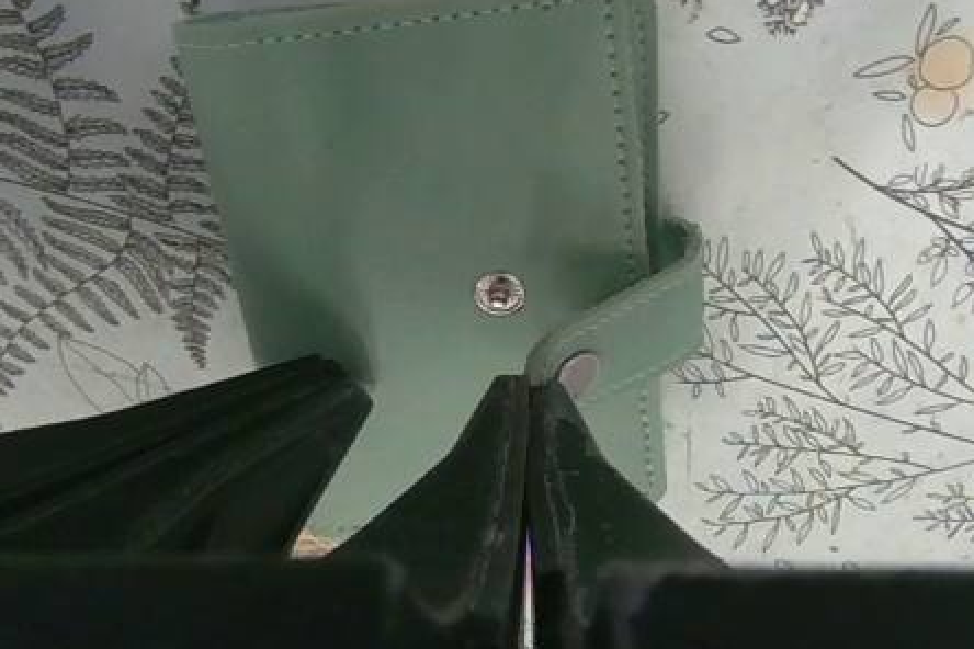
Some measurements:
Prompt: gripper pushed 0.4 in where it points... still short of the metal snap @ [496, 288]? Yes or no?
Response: Yes

